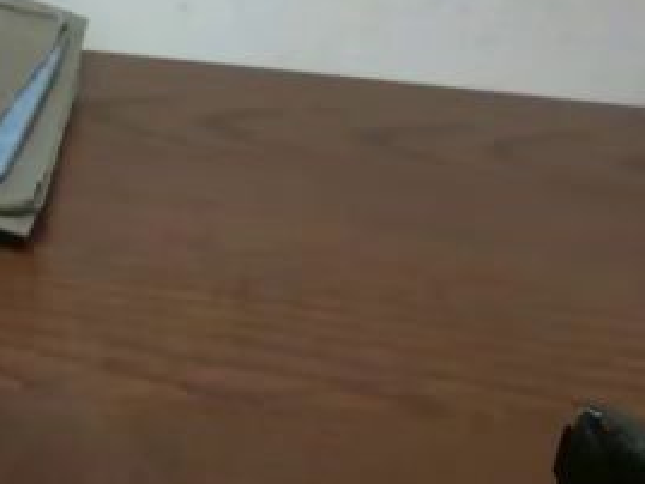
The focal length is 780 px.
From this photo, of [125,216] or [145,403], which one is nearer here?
[145,403]

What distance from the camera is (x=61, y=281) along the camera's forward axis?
362 mm

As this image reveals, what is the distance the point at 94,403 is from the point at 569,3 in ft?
1.594

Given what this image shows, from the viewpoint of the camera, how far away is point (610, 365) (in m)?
0.403

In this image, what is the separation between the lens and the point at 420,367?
1.221 ft

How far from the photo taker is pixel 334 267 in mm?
419

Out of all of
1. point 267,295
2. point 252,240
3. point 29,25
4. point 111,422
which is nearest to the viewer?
point 111,422

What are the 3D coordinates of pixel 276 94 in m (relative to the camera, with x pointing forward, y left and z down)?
(0.576, 0.035, -0.110)

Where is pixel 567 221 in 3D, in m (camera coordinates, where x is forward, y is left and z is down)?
(0.507, -0.146, -0.014)

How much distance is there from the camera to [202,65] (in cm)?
59.1

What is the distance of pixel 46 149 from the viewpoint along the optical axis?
1.284ft

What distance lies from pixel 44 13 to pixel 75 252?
0.194m

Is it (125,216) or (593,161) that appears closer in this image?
(125,216)

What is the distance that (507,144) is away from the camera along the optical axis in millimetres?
581

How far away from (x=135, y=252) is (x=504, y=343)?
0.186m

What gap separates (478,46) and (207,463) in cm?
43.8

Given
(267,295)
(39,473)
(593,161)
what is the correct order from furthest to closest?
(593,161) → (267,295) → (39,473)

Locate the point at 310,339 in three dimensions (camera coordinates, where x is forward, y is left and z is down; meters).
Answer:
(0.370, 0.007, 0.044)

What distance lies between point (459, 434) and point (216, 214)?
6.87 inches

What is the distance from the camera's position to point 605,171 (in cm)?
57.9

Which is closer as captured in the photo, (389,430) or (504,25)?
(389,430)

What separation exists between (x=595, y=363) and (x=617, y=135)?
28.7 centimetres

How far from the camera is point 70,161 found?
1.466 feet
